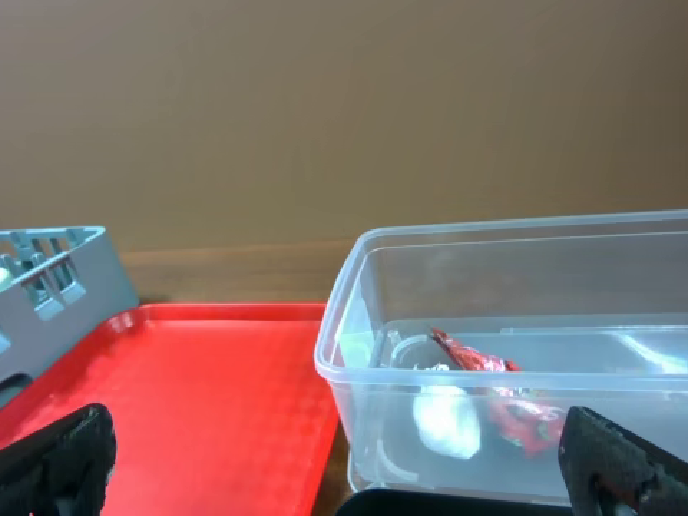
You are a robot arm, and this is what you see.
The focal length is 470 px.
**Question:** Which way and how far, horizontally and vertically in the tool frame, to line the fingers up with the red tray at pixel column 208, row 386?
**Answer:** 11.3 centimeters to the left; 19.8 centimeters down

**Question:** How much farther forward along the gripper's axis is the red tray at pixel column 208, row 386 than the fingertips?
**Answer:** roughly 24.6 centimeters

